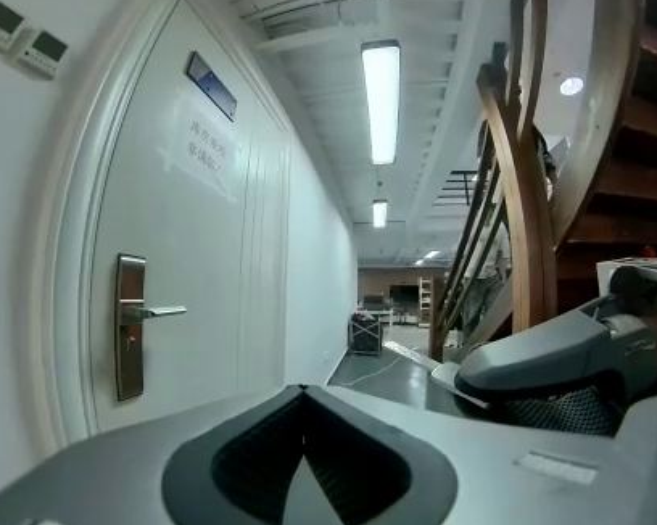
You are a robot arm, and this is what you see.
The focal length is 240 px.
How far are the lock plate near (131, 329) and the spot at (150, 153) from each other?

0.42 metres.

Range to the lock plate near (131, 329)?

0.42 metres.

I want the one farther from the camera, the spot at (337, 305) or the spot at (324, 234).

The spot at (337, 305).

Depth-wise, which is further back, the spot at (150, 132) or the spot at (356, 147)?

The spot at (356, 147).

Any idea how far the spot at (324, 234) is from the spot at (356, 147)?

0.92 metres.

